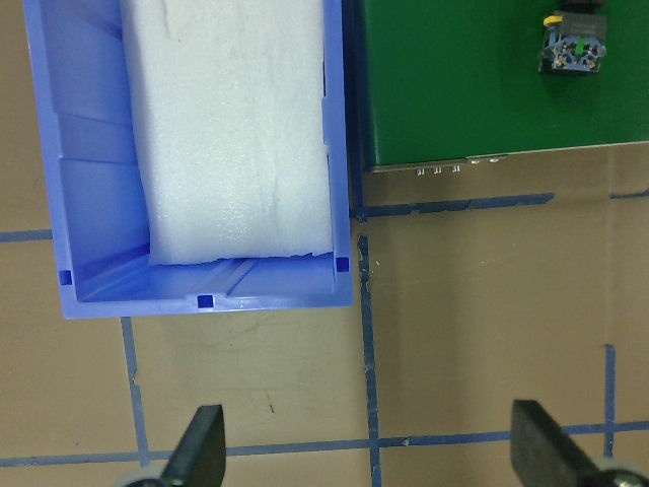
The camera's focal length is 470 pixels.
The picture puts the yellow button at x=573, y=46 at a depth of 349 mm.
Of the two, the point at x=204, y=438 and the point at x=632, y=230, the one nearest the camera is the point at x=204, y=438.
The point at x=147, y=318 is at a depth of 471 mm.
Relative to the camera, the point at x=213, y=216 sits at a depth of 417 mm.
